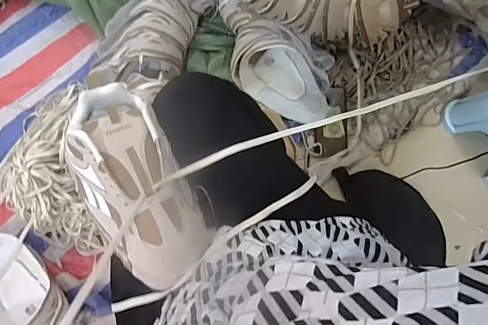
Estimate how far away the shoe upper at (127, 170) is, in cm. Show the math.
Endpoints: (85, 89), (178, 281)
Real span ≈ 27.0 cm
Span in the image = √((178 - 85)² + (281 - 89)²) = 213 px
Focal length ≈ 340 px
Distance = focal length · real span / span in the image = 340 · 27.0 / 213 = 43.1 cm
